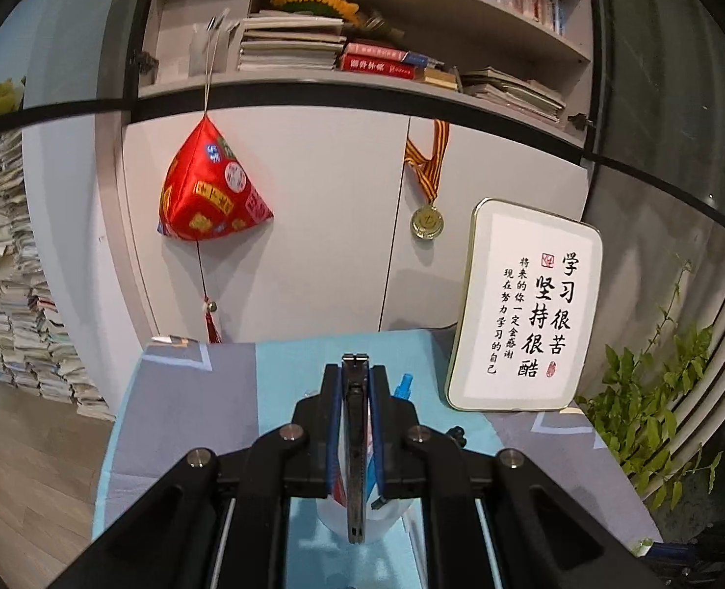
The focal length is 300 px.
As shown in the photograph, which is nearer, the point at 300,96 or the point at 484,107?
the point at 300,96

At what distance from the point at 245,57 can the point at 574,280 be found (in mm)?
632

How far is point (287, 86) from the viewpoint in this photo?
40.6 cm

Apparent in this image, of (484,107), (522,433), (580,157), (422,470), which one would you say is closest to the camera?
(422,470)

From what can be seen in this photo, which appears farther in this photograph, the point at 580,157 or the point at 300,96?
the point at 580,157

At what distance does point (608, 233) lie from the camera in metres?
0.616

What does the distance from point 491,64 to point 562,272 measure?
0.731 m

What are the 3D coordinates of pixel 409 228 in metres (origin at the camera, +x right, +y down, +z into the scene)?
(0.092, -0.129, 0.574)

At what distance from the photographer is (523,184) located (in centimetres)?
56.6

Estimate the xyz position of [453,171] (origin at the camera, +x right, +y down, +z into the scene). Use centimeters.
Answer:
(17.6, -23.7, 52.7)

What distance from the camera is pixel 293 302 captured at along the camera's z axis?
1.997 ft

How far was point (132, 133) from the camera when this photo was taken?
352mm

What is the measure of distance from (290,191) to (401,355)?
327 millimetres

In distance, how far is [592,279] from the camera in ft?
0.981

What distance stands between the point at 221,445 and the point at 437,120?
0.582 metres

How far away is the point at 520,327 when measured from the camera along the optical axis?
308mm

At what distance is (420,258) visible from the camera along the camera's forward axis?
61.5 cm

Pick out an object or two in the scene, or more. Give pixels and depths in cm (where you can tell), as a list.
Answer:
- slim dark pen (356,469)
- cup (394,511): 15.0 cm
